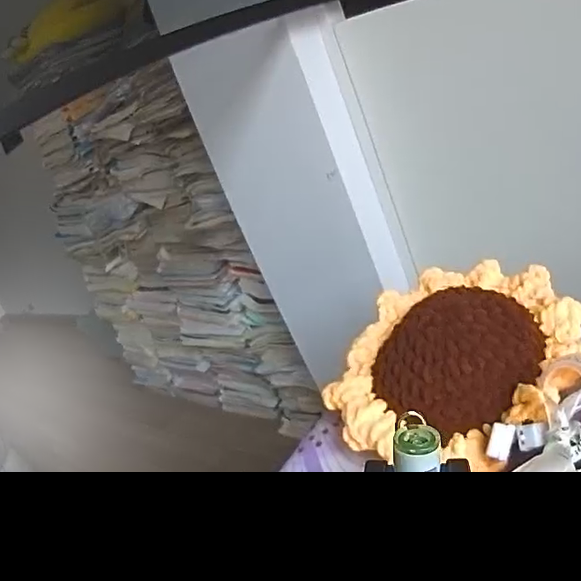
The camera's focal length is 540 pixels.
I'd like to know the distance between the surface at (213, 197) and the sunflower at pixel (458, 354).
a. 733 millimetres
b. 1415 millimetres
a

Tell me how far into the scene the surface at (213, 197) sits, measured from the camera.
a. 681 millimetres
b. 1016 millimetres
b

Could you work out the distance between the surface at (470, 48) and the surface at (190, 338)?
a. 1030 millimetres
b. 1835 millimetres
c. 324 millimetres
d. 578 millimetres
a

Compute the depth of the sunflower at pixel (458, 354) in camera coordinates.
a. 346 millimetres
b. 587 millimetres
a

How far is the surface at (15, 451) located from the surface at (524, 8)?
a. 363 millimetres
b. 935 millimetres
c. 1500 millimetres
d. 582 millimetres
c

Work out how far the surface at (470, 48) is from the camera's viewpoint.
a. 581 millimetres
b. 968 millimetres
a

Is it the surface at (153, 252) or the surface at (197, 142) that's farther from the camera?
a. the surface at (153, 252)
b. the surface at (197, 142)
a

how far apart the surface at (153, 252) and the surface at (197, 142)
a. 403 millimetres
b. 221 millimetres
a

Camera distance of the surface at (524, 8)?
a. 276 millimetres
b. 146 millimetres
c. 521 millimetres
c

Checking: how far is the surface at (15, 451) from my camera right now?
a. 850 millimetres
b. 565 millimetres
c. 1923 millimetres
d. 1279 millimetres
d

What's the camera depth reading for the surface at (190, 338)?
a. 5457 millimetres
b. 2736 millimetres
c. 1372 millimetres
c

